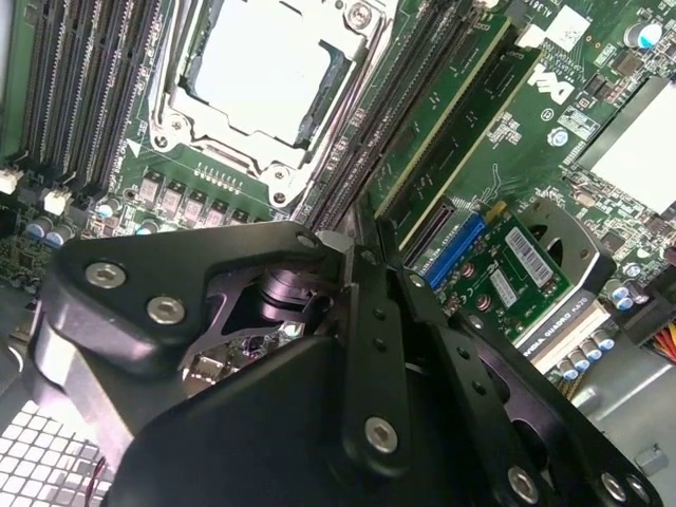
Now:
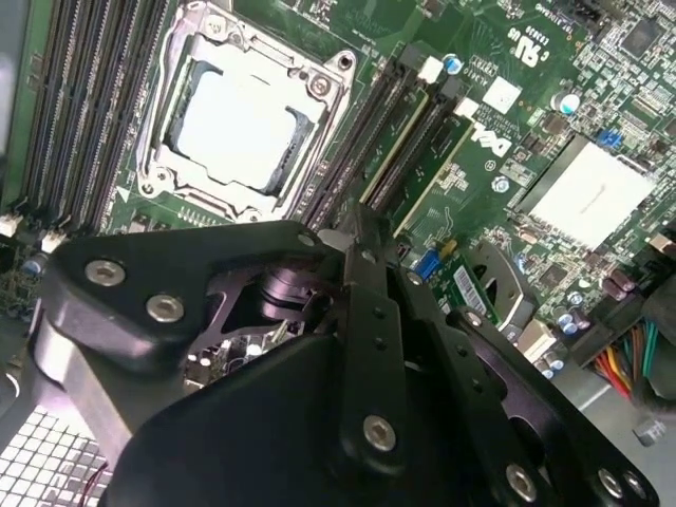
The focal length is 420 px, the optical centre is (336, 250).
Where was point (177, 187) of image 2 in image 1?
[195, 139]
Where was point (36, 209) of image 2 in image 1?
[38, 165]
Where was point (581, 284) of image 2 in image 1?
[639, 254]
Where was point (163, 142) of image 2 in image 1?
[178, 85]
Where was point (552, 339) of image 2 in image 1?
[605, 315]
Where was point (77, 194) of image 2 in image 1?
[83, 148]
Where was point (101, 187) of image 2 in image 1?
[110, 139]
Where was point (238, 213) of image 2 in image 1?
[261, 170]
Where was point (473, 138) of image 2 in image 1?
[530, 82]
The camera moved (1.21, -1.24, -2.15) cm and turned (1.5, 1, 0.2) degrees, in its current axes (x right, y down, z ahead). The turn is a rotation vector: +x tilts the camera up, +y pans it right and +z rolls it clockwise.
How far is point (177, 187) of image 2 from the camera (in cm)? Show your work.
Same point in image 1: (195, 139)
Lens distortion: small
Corrected for the turn = (195, 139) rotated by (-1.5, -1, -0.2) degrees = (187, 151)
Parallax in y = 151 - 187 = -36 px
Pixels from centre = 151 - 250 = -99 px
Depth = (focal length * move down - pixels from centre * move ahead) / parallax = (420 * (-1.24) - (-99) * (-2.15)) / (-36) = (-520.8 - 212.85) / (-36) = -733.65 / (-36) = 20.4 cm
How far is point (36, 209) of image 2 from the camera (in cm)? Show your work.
Same point in image 1: (38, 165)
Lens distortion: small
Corrected for the turn = (38, 165) rotated by (-1.5, -1, -0.2) degrees = (28, 176)
Parallax in y = 176 - 209 = -33 px
Pixels from centre = 176 - 250 = -74 px
Depth = (focal length * move down - pixels from centre * move ahead) / parallax = (420 * (-1.24) - (-74) * (-2.15)) / (-33) = (-520.8 - 159.1) / (-33) = -679.9 / (-33) = 20.6 cm
